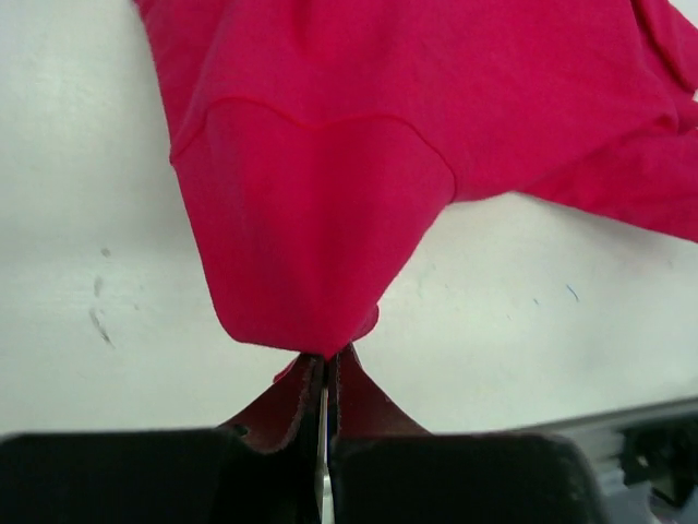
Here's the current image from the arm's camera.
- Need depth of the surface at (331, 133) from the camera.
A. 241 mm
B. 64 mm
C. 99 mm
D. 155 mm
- A.
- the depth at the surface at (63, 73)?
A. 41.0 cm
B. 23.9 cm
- B.
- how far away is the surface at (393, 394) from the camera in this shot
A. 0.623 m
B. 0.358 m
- B.
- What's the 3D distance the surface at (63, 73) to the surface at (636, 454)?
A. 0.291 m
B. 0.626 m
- B.
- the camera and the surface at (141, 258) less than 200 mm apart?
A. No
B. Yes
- A.
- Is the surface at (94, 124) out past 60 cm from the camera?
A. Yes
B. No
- B.
